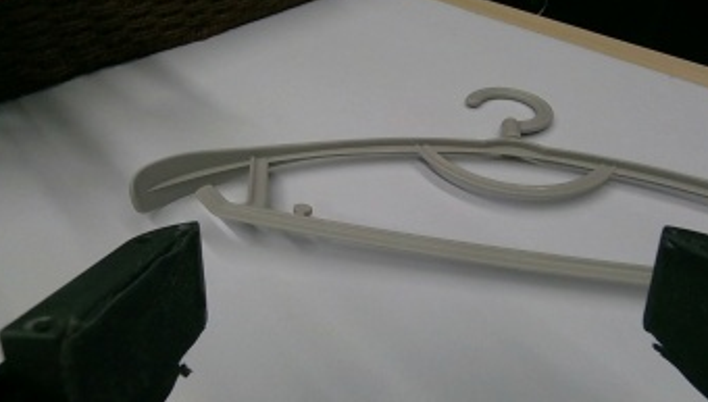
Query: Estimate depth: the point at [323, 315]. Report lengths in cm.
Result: 21.6 centimeters.
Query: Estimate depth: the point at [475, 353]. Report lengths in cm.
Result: 19.9 centimeters.
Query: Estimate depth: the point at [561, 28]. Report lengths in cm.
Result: 49.4 centimeters.
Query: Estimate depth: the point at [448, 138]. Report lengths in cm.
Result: 30.1 centimeters.
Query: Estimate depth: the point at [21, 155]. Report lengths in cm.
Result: 31.6 centimeters.
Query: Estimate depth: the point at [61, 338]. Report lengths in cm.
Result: 5.7 centimeters.
